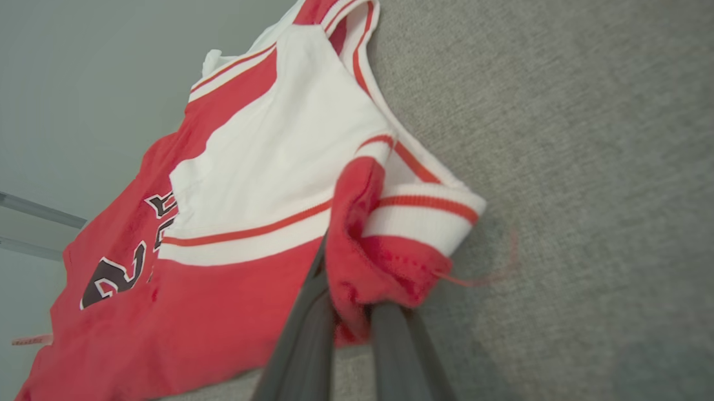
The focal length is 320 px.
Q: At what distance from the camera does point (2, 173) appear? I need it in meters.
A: Somewhere near 0.631 m.
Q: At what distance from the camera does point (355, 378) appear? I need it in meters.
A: Somewhere near 0.089 m.
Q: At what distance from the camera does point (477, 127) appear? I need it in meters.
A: Somewhere near 0.100 m.
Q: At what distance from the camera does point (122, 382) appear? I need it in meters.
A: Somewhere near 0.137 m.
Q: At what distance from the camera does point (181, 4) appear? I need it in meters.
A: Somewhere near 0.459 m.
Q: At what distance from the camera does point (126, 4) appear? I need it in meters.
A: Somewhere near 0.444 m.
